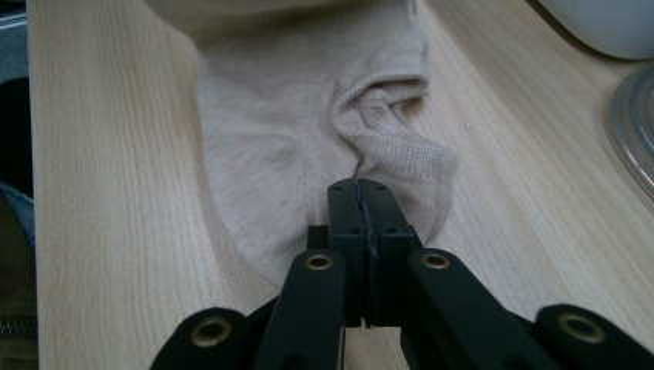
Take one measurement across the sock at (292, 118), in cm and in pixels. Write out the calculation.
Physical size ≈ 8.5 cm
Edges: (204, 145), (429, 79)
Size in pixels = sqrt((429 - 204)^2 + (145 - 79)^2) = 234 px
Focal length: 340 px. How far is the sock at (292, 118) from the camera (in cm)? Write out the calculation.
Distance = focal length * physical size / size in pixels = 340 * 8.5 / 234 = 12.4 cm
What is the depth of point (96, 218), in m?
0.115
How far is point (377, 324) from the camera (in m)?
0.069
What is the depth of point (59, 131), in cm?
12.9
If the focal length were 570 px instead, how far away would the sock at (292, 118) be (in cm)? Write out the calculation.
Distance = focal length * physical size / size in pixels = 570 * 8.5 / 234 = 20.7 cm
